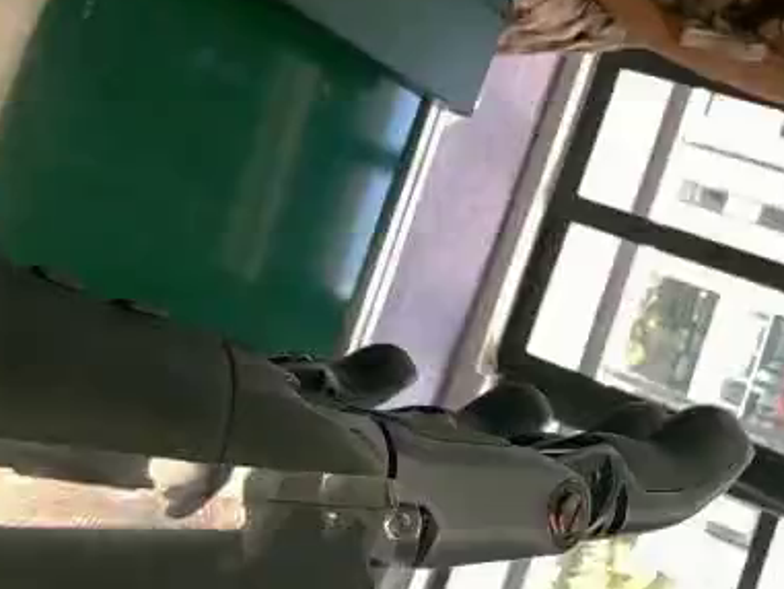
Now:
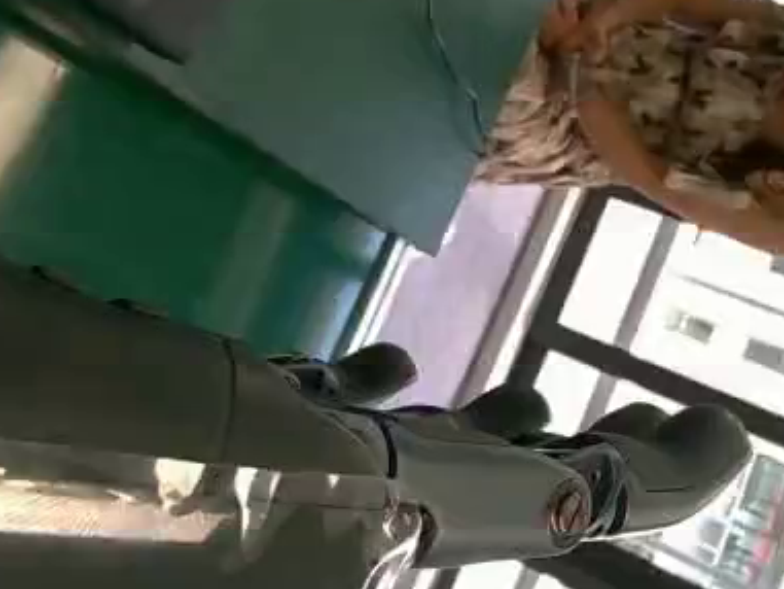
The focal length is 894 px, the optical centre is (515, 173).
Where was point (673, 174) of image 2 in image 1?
[689, 30]
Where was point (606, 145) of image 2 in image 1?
[620, 7]
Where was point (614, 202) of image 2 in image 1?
[626, 73]
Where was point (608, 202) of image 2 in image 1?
[619, 73]
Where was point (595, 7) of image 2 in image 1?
out of view
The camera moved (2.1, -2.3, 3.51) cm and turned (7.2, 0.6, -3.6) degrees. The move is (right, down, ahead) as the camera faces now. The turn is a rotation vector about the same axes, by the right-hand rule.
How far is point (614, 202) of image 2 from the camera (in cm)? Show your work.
Same point in image 1: (626, 73)
Lens distortion: small
Without the rotation = (626, 73) rotated by (-7.2, -0.6, 3.6) degrees = (618, 193)
Parallax in y = 193 - 202 = -9 px, too small to triangulate
Depth by eye ~ 292.3 cm
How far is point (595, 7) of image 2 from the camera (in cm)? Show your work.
Same point in image 1: out of view, so can't triangulate
Depth by eye ~ 126.4 cm
